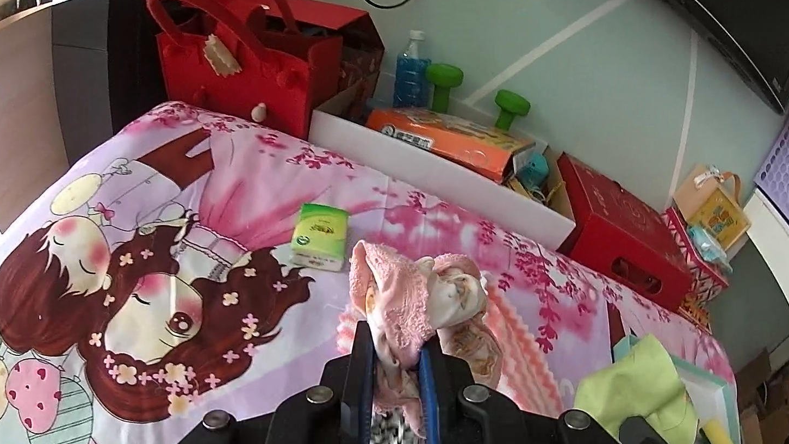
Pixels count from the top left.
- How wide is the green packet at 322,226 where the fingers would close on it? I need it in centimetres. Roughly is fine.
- 5 centimetres
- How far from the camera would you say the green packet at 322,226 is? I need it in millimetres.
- 302 millimetres
